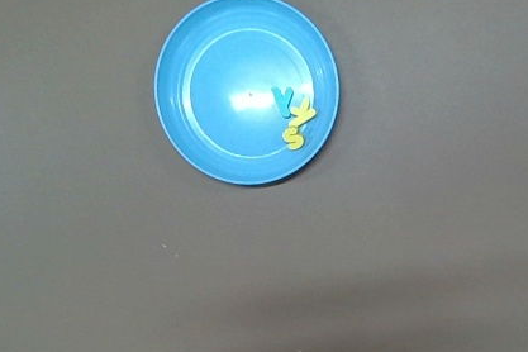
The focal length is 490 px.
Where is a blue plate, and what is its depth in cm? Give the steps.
Location: (246, 44)
Opposite edges: (155, 89), (338, 89)
Span in pixels = 338 − 155 = 183 px
Physical span ≈ 19.8 cm
Distance = focal length × physical span ÷ span in pixels = 490 × 19.8 ÷ 183 = 53.0 cm
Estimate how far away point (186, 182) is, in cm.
56.3
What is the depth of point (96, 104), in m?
0.55
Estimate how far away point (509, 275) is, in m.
0.57
